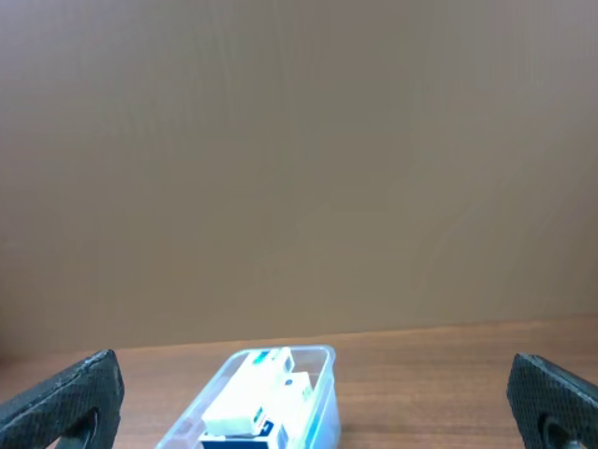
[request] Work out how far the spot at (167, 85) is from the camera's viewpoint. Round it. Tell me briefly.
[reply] 64 cm from the camera.
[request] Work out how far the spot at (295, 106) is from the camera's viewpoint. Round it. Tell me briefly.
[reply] 59 cm from the camera.
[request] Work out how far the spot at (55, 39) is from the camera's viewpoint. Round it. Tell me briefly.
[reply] 67 cm from the camera.
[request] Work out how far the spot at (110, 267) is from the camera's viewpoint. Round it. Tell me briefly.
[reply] 78 cm from the camera.
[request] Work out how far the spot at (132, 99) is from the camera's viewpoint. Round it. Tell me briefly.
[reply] 66 cm from the camera.
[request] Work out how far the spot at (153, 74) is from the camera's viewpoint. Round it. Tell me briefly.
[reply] 64 cm from the camera.
